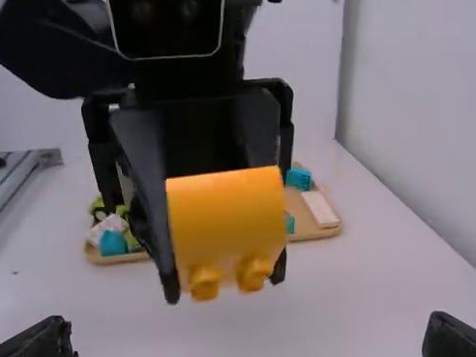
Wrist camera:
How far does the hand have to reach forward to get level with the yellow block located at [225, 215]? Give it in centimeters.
1.6
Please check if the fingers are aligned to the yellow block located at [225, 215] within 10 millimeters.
no
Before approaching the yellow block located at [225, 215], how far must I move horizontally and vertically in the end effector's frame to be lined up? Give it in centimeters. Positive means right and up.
-0.6, 2.5
